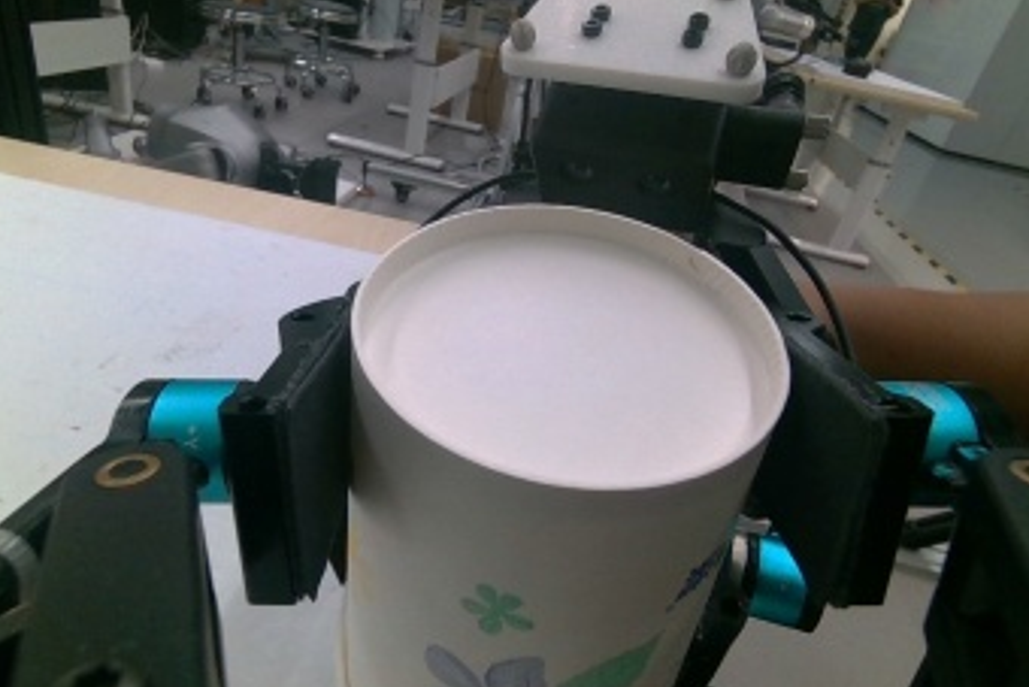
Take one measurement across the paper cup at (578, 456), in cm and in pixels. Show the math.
Real size ≈ 4.4 cm
Edges: (354, 450), (754, 462)
Apparent size = sqrt((754 - 354)^2 + (462 - 450)^2) = 400 px
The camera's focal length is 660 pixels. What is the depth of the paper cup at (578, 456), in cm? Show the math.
Distance = focal length * real size / apparent size = 660 * 4.4 / 400 = 7.3 cm
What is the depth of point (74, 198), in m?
0.455
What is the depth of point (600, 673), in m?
0.073
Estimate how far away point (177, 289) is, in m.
0.378
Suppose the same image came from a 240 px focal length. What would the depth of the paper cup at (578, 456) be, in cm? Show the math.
Distance = focal length * real size / apparent size = 240 * 4.4 / 400 = 2.6 cm
